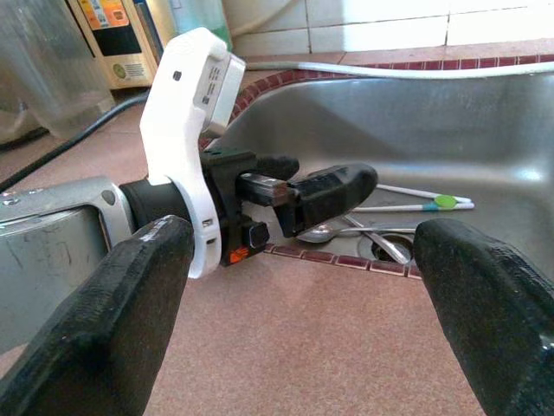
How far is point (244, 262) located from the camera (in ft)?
0.681

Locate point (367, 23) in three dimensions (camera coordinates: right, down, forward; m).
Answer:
(0.126, -0.245, 0.477)

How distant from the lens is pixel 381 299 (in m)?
0.171

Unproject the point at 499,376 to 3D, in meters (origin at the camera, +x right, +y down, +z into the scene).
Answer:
(0.043, 0.034, 0.067)

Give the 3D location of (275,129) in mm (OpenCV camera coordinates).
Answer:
(-1, -100, 480)

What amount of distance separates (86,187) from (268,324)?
0.103 metres

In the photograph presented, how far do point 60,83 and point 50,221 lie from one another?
33.9 centimetres

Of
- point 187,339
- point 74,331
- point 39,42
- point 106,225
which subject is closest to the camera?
point 74,331

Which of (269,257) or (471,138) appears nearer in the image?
(269,257)

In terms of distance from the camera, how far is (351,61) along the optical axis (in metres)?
0.473

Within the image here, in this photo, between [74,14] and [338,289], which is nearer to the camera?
[338,289]

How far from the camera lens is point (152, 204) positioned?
0.150 metres

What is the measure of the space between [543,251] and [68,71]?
548 mm

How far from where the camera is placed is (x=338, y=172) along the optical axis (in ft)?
0.679

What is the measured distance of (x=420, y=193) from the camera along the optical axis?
0.455 meters

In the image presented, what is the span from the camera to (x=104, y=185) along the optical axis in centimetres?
14.2

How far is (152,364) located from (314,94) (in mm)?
444

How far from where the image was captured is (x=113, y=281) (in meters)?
0.066

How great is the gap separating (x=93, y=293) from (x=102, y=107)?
416 mm

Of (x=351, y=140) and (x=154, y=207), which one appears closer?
(x=154, y=207)

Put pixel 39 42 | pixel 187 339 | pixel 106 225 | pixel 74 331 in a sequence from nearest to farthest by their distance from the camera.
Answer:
1. pixel 74 331
2. pixel 106 225
3. pixel 187 339
4. pixel 39 42

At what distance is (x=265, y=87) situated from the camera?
0.466 metres

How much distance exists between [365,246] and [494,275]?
354 mm
